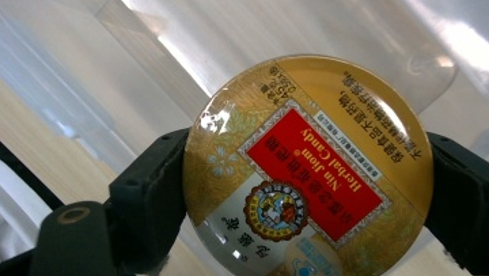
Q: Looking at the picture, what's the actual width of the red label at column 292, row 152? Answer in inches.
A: 0.5
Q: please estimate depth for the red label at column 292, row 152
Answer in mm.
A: 78
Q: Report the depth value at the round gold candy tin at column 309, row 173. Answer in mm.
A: 78
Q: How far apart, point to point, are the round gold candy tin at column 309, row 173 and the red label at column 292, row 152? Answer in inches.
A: 0.3
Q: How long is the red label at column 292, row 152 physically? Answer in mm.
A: 34
